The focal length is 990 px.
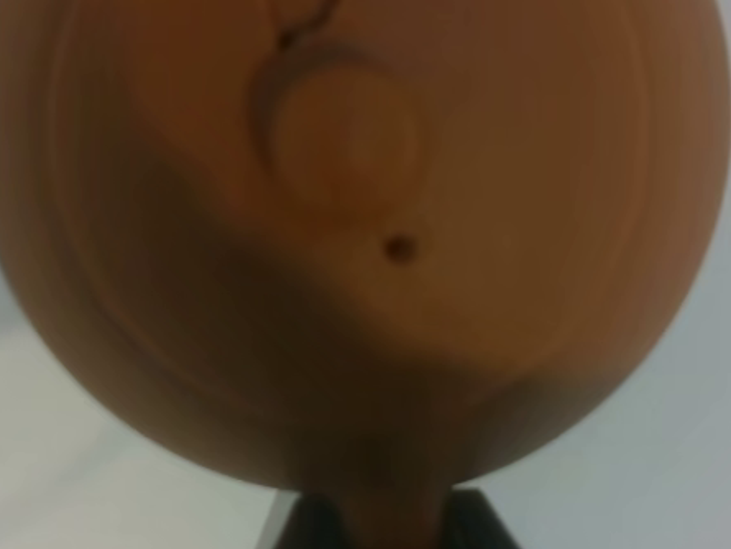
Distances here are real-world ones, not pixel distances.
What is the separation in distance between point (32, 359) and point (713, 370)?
16.7 cm

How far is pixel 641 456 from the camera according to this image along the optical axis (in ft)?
0.86

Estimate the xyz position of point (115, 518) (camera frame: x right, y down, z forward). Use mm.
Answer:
(-73, 72, 290)

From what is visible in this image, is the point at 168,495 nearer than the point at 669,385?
No

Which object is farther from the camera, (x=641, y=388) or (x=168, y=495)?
(x=168, y=495)

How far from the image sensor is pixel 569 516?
0.27m

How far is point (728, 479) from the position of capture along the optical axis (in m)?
0.28

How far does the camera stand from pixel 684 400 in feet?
0.84

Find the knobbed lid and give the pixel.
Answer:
(347, 183)

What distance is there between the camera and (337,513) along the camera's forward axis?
0.357ft

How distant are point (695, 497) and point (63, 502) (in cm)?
17.2

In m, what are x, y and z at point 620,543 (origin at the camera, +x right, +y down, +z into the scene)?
(0.071, 0.075, 0.278)

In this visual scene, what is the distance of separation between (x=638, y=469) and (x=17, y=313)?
0.531 feet

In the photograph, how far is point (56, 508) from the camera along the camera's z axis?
0.26 metres

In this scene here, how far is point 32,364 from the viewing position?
22.6cm

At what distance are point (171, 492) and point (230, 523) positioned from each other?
0.03 meters

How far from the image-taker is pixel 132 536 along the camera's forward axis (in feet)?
0.99
